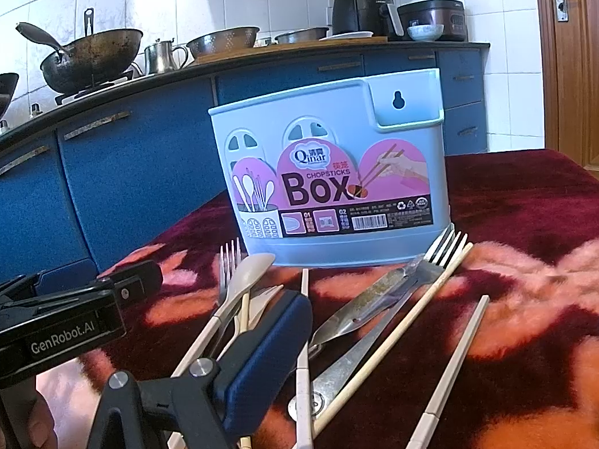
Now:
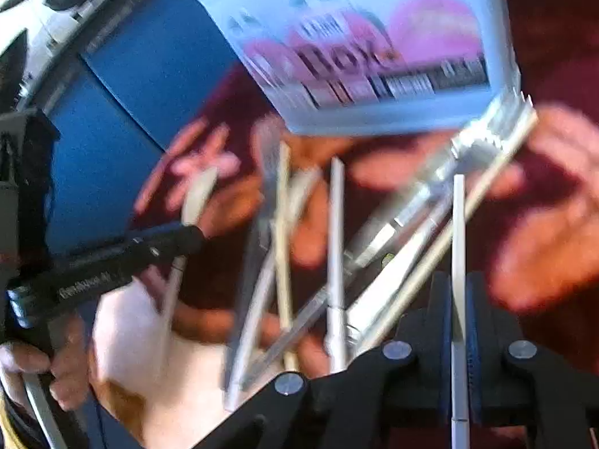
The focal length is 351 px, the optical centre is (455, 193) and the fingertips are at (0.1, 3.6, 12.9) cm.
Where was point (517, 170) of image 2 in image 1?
[461, 279]
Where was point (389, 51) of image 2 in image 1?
[358, 185]
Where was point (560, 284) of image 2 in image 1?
[512, 339]
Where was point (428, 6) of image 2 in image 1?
[393, 150]
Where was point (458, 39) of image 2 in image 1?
[412, 182]
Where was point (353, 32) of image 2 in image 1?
[332, 163]
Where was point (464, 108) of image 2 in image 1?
[411, 246]
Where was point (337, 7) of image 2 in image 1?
[325, 140]
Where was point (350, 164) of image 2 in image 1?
[312, 283]
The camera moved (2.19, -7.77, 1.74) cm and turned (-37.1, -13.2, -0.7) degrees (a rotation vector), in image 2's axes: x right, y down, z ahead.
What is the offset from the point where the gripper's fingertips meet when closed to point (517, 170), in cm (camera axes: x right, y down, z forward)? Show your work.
In image 1: (461, 279)
Lens distortion: small
Without the rotation = (461, 279) rotated by (37.1, 13.2, 0.7) degrees = (550, 40)
Shift in y = 40 - 170 = -130 px
Pixels from centre = 40 - 193 = -153 px
Depth = (focal length × move down - pixels from centre × move ahead) / shift = (351 × (-7.77) - (-153) × 1.74) / (-130) = (-2727.27 - (-266.22)) / (-130) = -2461.05 / (-130) = 18.9 cm
Right of the camera = (x - centre x) × depth / focal length = (517 - 455) × 18.9 / 351 = 3.3 cm
Down from the camera = (y - centre y) × depth / focal length = (170 - 193) × 18.9 / 351 = -1.2 cm
Offset = (right, down, depth) - fingertips = (3.3, -1.2, 18.9) - (0.1, 3.6, 12.9) = (3.2, -4.8, 6.0) cm
Between the fingers? no
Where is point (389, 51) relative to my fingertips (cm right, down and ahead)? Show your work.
In image 1: (358, 185)
Lens distortion: too large to triangulate
Depth by eye ≈ 18.7 cm
Right of the camera ≈ -3.8 cm
Down from the camera ≈ -8.1 cm
Offset = (right, down, depth) - fingertips = (-3.8, -8.1, 18.7) - (0.1, 3.6, 12.9) = (-3.9, -11.7, 5.8) cm
Between the fingers? no
